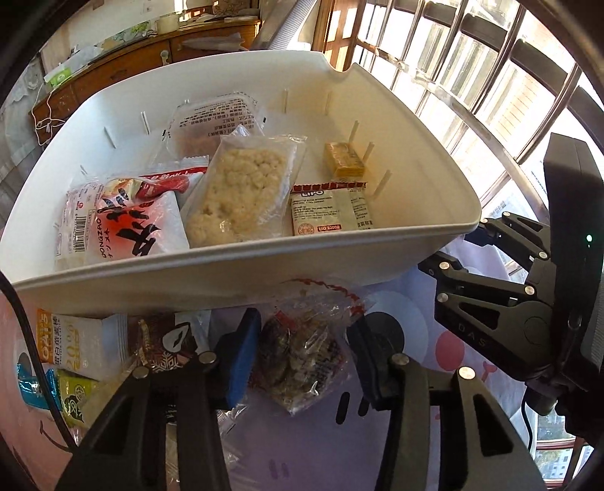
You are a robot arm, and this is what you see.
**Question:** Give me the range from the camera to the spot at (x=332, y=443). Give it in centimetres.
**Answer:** ~11.2 centimetres

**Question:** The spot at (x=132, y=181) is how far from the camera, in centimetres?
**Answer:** ~11.7 centimetres

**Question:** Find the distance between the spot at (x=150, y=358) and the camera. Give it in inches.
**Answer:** ~3.6 inches

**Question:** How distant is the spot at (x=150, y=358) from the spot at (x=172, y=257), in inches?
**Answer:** ~2.6 inches

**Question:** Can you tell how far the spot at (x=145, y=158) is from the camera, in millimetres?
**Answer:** ~202 millimetres

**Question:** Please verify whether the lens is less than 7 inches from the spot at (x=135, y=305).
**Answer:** yes

